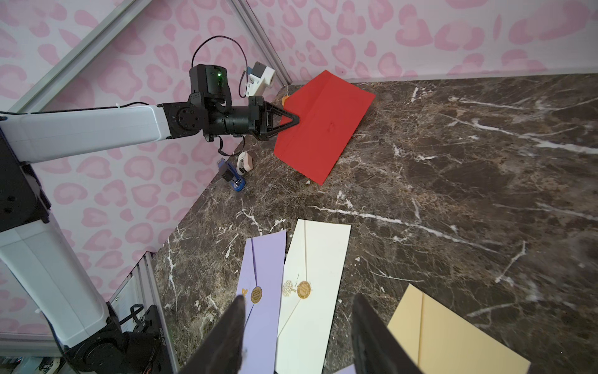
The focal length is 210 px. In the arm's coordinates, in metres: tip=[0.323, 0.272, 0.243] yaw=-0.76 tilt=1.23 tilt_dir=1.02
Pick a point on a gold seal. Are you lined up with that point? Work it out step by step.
Gold seal: pixel (256, 294)
Where the gripper would land if it went straight down: (394, 352)
Error right in the picture ≈ -0.218 m
Error up in the picture ≈ 0.085 m
Picture right, in the arm's axes = (cos(yaw), sin(yaw)) = (cos(-0.76), sin(-0.76)) = (0.725, -0.689)
Picture up, in the arm's axes = (-sin(yaw), cos(yaw)) = (0.689, 0.725)
Move = error right × picture right + error up × picture up = -0.218 × (0.725, -0.689) + 0.085 × (0.689, 0.725) = (-0.099, 0.212) m
Goal = tip + move = (0.323, 0.272) + (-0.099, 0.212) = (0.224, 0.484) m
Length of the move = √((-0.099)² + 0.212²) = 0.234 m
Lined up (within 0.02 m)? 0.234 ≥ 0.02, so no
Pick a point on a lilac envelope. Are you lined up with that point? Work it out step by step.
Lilac envelope: pixel (262, 265)
Where the gripper would land if it went straight down: (394, 352)
Error right in the picture ≈ -0.209 m
Error up in the picture ≈ 0.133 m
Picture right, in the arm's axes = (cos(yaw), sin(yaw)) = (cos(-0.76), sin(-0.76)) = (0.725, -0.689)
Picture up, in the arm's axes = (-sin(yaw), cos(yaw)) = (0.689, 0.725)
Move = error right × picture right + error up × picture up = -0.209 × (0.725, -0.689) + 0.133 × (0.689, 0.725) = (-0.060, 0.240) m
Goal = tip + move = (0.323, 0.272) + (-0.060, 0.240) = (0.263, 0.512) m
Length of the move = √((-0.060)² + 0.240²) = 0.247 m
Lined up (within 0.02 m)? 0.247 ≥ 0.02, so no
